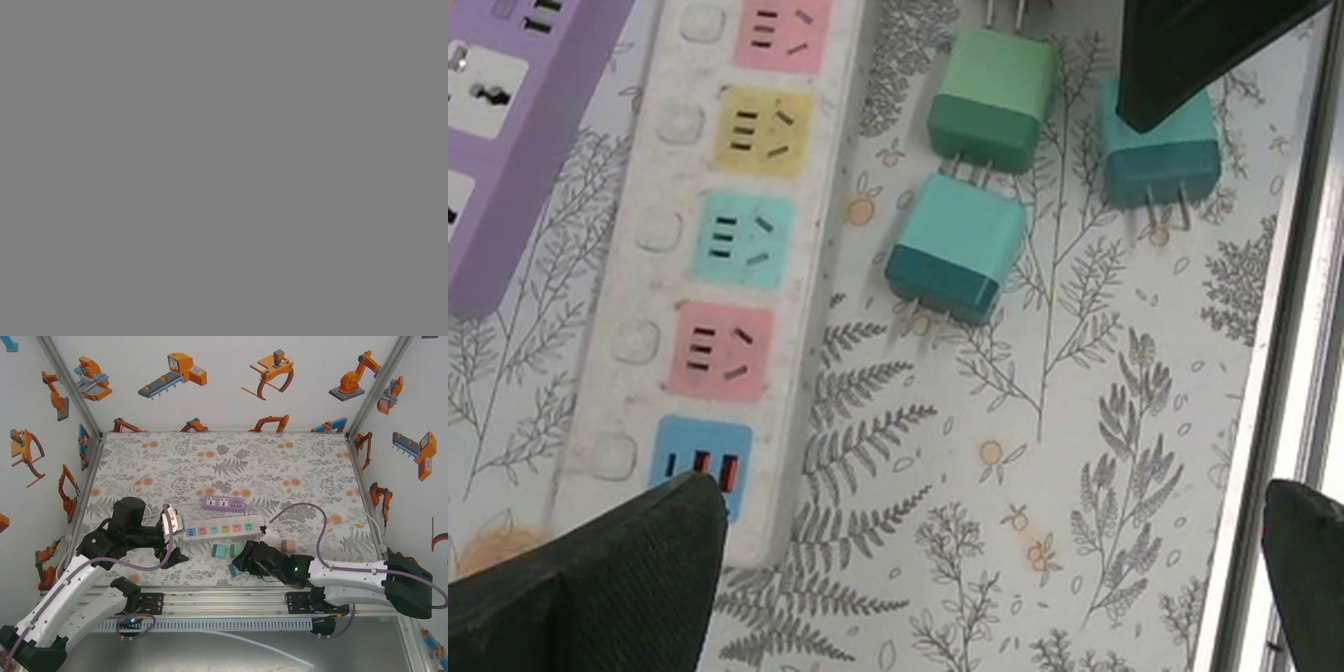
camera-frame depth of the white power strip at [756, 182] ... 33.2 cm.
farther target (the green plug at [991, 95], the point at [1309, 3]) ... The green plug at [991, 95].
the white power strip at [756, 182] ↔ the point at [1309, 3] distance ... 19.4 cm.
